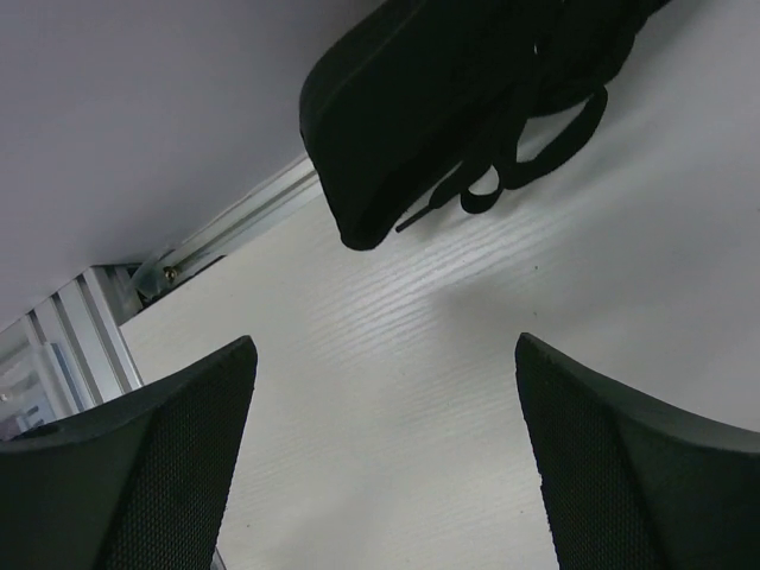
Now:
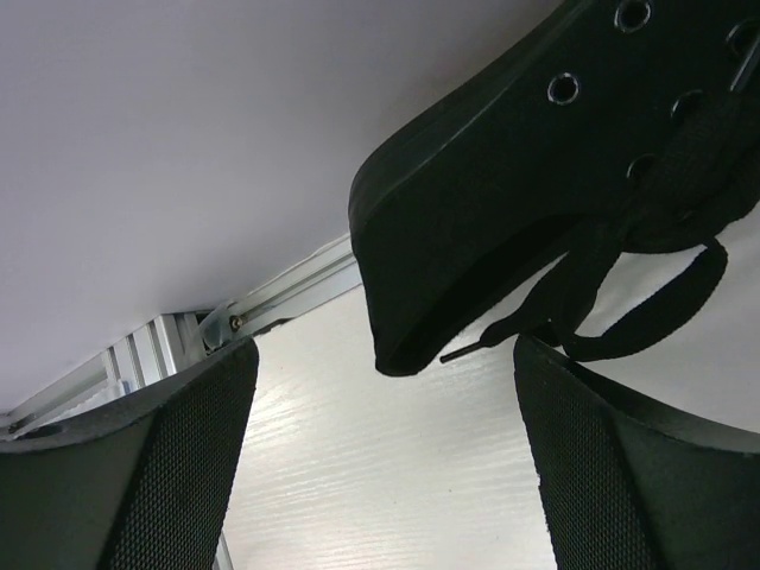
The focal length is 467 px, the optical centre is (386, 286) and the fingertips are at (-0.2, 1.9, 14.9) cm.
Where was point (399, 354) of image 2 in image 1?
[359, 228]
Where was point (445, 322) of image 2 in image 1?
[392, 200]
